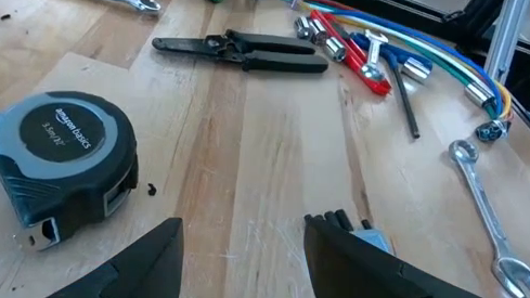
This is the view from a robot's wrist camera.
Would the NumPy slice img[:, :img.shape[1] // 2] include the grey tape measure?
=> Yes
Relative to the grey tape measure, which way, right or left in the camera view, is the gripper's sideways misalignment?
=> Right
